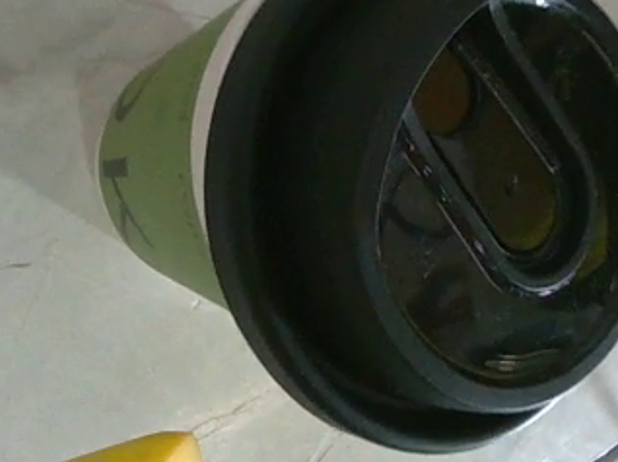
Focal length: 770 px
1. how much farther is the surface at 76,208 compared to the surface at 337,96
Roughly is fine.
About 103mm
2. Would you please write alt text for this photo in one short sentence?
A green cup with a black lid lies on a pale surface, with part of a yellow object at the bottom edge.
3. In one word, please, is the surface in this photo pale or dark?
Pale
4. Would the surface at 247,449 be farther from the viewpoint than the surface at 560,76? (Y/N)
Y
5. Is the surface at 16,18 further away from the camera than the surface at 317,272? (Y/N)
Y
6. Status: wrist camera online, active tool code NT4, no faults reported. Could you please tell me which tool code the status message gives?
The active tool code is NT4.
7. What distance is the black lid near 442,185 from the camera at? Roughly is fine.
About 114mm
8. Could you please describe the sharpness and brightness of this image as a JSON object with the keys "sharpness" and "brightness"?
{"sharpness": "slightly blurry", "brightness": "somewhat dim"}
